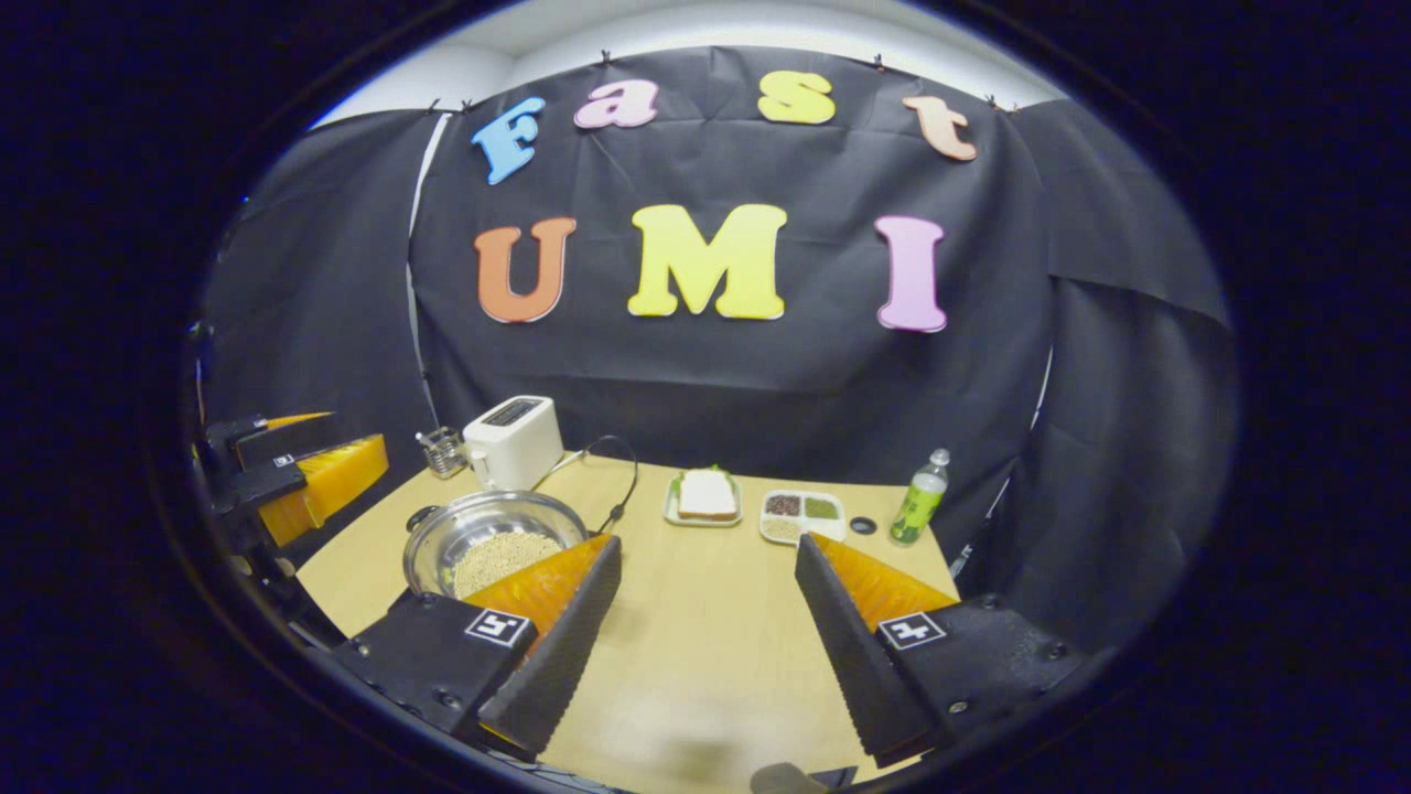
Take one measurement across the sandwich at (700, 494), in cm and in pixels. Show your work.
True size ~ 10.4 cm
Opposite edges: (679, 494), (734, 494)
Size in the image = 734 - 679 = 55 px
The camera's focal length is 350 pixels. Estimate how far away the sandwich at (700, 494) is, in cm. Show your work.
Distance from the camera = focal length * true size / size in the image = 350 * 10.4 / 55 = 66.2 cm
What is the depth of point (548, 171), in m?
0.665
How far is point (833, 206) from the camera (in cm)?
64.5
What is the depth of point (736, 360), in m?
0.802
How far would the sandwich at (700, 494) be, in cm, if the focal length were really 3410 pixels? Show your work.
Distance from the camera = focal length * true size / size in the image = 3410 * 10.4 / 55 = 644.8 cm
